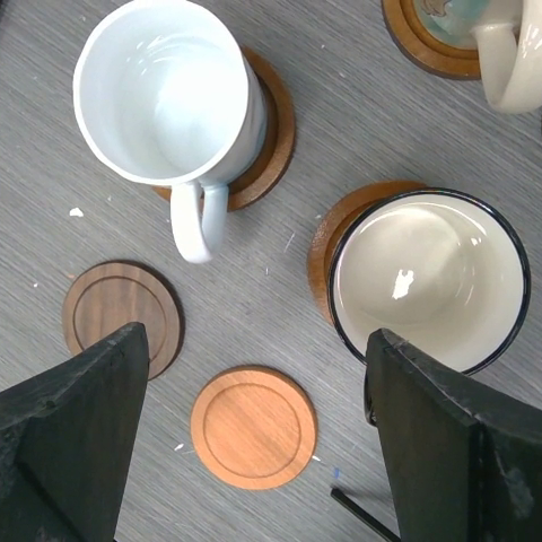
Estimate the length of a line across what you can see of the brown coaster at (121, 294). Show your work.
True size ≈ 8.8 cm
Edges: (66, 297), (182, 333)
Apparent size = √((182 − 66)² + (333 − 297)²) = 121 px
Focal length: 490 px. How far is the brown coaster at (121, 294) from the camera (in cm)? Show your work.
Depth = focal length × true size / apparent size = 490 × 8.8 / 121 = 35.6 cm
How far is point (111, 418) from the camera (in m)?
0.113
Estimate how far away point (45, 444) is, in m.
0.080
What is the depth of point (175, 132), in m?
0.327
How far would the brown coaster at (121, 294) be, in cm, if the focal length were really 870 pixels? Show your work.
Depth = focal length × true size / apparent size = 870 × 8.8 / 121 = 63.3 cm
